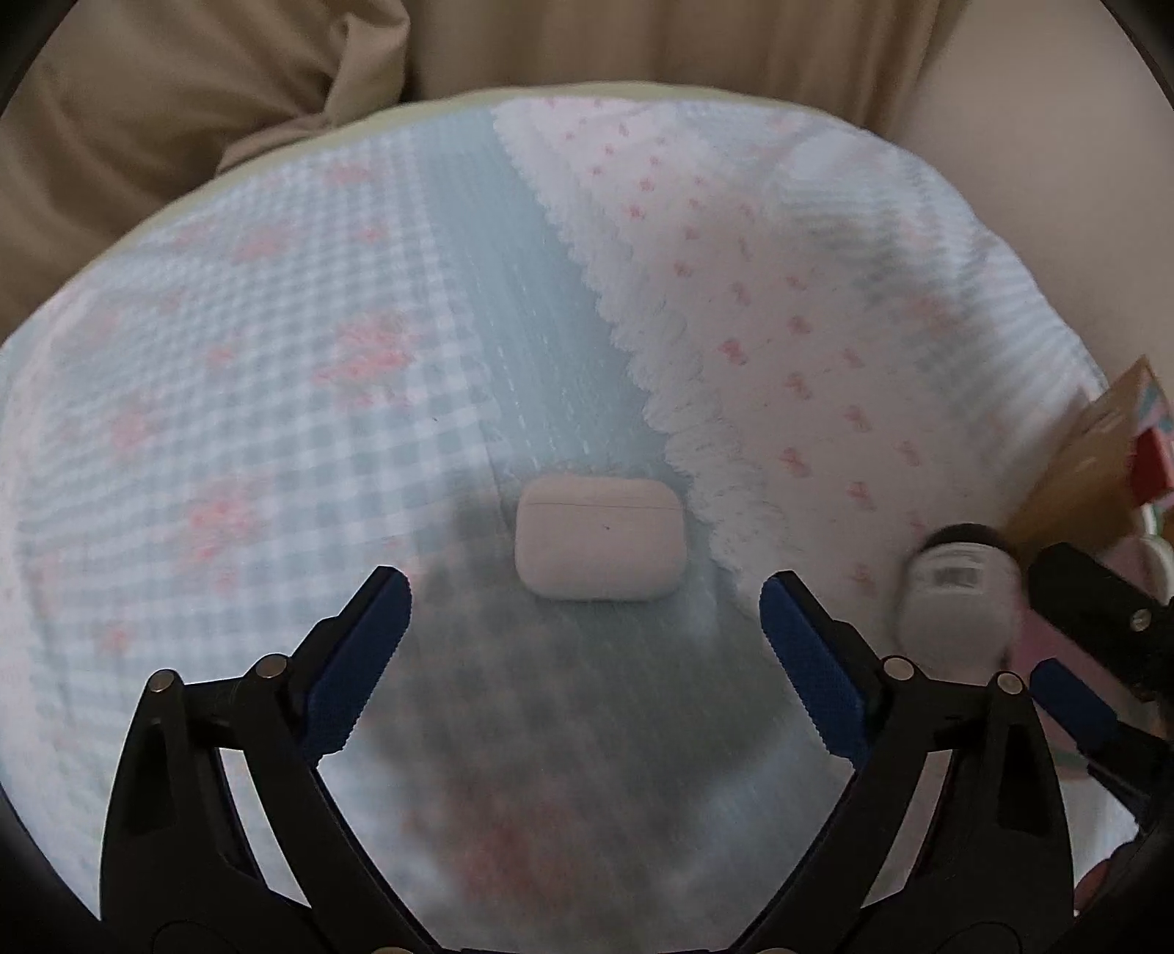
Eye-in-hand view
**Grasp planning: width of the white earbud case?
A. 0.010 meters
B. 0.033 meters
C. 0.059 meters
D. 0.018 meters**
C.

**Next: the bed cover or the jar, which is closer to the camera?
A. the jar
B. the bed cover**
A.

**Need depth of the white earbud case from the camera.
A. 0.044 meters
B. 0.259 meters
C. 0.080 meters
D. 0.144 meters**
D.

